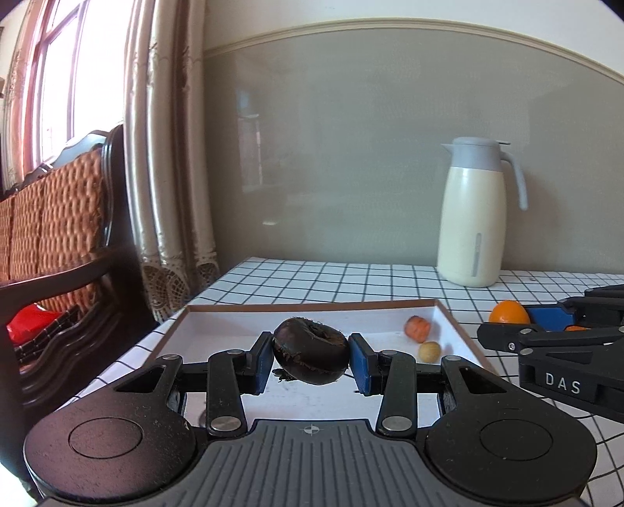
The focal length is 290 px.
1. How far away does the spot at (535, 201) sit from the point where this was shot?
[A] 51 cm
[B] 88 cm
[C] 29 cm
A
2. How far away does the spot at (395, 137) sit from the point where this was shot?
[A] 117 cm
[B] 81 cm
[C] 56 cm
C
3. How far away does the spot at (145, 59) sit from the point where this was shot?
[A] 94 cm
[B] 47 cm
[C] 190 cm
B
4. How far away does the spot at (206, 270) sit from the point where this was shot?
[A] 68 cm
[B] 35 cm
A
